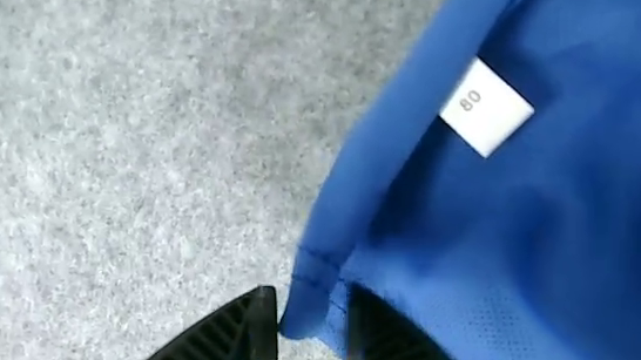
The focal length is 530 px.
The real width of the small white label is roughly 16 mm.
From the shirt near (520,240) to the small white label near (485,109) it is 31 mm.
